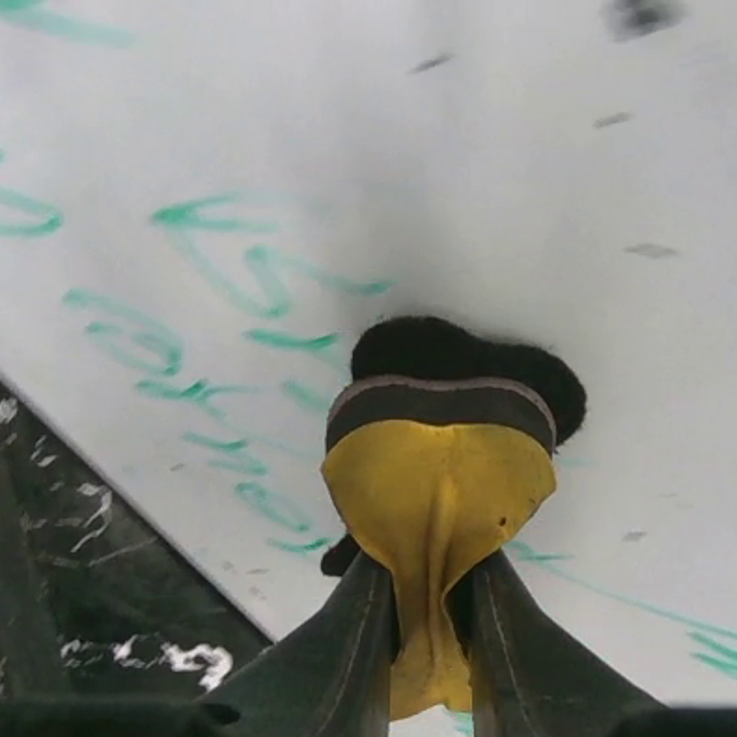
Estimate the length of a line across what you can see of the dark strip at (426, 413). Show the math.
Actual size ~ 3.4 cm
Edges: (331, 412), (551, 416)
Apparent size = sqrt((551 - 331)**2 + (416 - 412)**2) = 220 px
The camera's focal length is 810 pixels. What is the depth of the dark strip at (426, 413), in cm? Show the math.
Distance from the camera = focal length * actual size / apparent size = 810 * 3.4 / 220 = 12.5 cm
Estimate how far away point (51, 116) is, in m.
0.141
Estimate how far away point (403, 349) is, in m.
0.135
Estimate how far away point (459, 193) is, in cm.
12.1
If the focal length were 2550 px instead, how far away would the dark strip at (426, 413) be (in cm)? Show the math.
Distance from the camera = focal length * actual size / apparent size = 2550 * 3.4 / 220 = 39.4 cm
